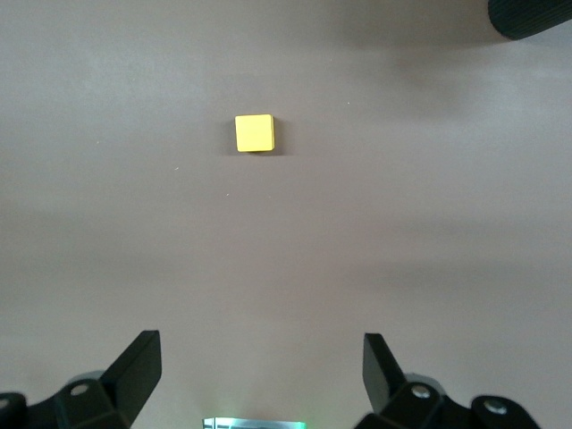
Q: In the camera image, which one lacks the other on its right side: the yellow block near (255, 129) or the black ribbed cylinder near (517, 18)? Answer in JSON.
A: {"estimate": "the black ribbed cylinder"}
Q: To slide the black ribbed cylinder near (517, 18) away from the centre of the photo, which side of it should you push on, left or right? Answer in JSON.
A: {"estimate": "left"}
